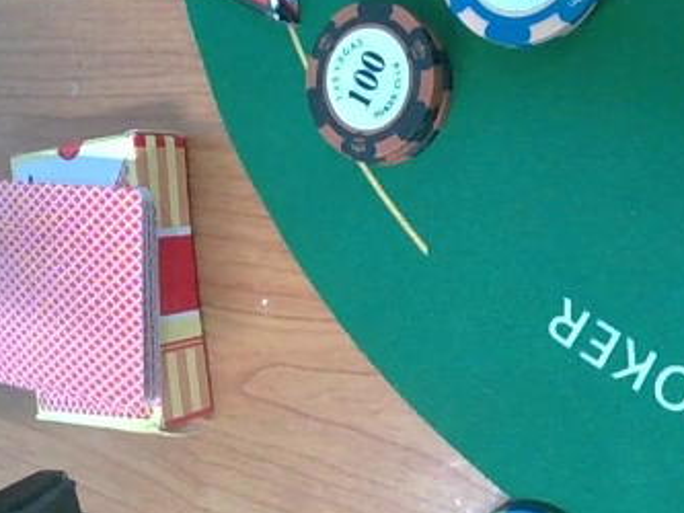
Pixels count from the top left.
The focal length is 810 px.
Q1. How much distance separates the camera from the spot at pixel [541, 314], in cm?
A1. 19

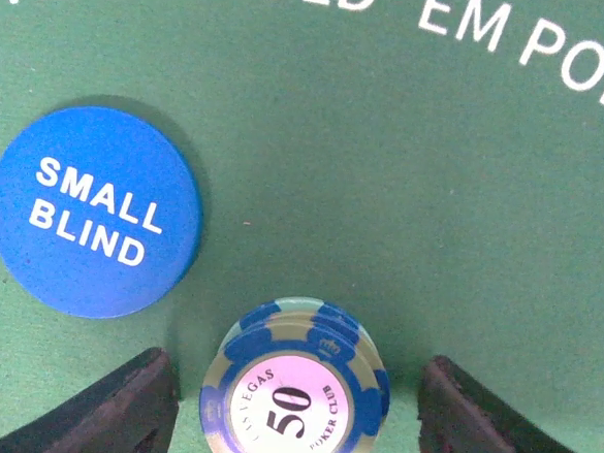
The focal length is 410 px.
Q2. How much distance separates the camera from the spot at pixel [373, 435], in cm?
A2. 9

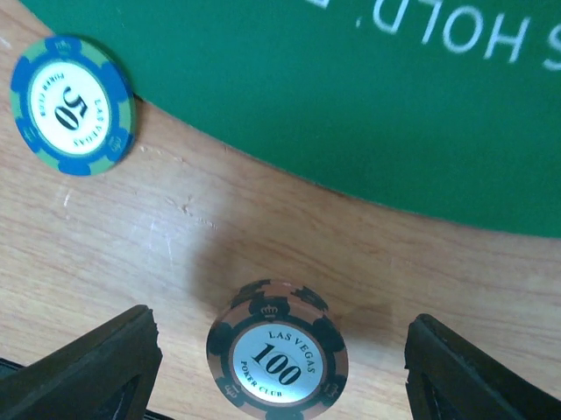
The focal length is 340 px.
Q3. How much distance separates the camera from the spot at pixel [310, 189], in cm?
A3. 10

